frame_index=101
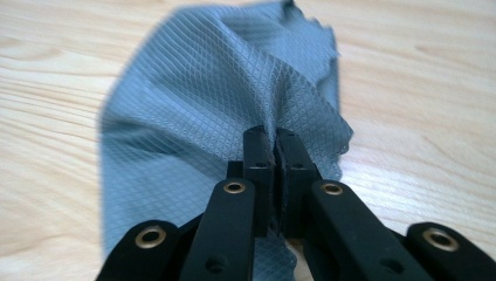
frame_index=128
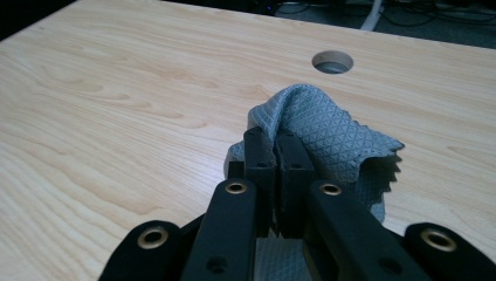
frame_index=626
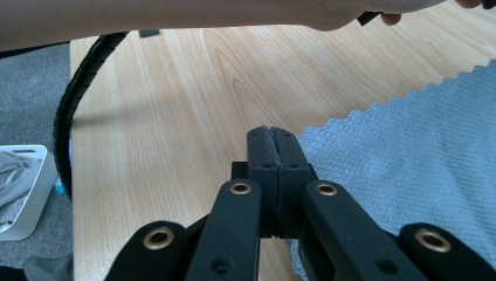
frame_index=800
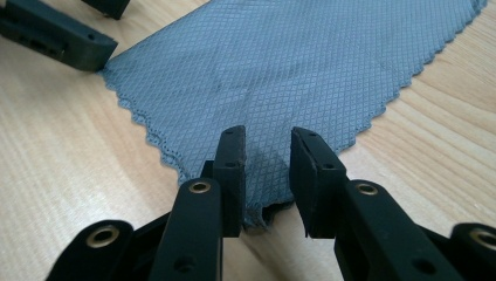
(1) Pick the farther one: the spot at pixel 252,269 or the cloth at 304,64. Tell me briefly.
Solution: Farther: the cloth at 304,64
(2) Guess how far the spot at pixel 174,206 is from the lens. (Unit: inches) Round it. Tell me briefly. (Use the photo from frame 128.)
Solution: 8 inches from the camera.
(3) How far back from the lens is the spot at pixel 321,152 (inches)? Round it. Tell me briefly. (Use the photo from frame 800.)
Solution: About 3 inches.
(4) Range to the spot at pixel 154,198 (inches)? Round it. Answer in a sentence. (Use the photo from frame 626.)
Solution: I'd say 6 inches.
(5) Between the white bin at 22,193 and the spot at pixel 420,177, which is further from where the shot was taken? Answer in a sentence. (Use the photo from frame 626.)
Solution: The white bin at 22,193 is further.
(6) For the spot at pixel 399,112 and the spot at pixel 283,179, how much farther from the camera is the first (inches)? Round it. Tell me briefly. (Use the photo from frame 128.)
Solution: Something like 7 inches.
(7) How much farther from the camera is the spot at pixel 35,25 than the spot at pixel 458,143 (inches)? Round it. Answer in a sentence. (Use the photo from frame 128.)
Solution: It's 10 inches farther away.
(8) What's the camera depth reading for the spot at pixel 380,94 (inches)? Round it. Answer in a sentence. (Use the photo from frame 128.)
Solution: The spot at pixel 380,94 sits about 11 inches away.
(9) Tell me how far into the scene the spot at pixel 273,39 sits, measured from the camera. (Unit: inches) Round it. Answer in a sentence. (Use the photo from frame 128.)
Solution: Its depth is about 14 inches.
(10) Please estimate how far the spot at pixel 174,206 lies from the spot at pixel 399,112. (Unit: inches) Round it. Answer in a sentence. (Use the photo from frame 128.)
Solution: They're about 9 inches apart.
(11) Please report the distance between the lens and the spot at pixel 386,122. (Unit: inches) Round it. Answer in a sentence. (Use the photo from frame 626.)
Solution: I'd say 8 inches.
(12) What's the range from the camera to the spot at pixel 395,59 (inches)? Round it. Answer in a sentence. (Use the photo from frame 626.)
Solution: The depth is 10 inches.
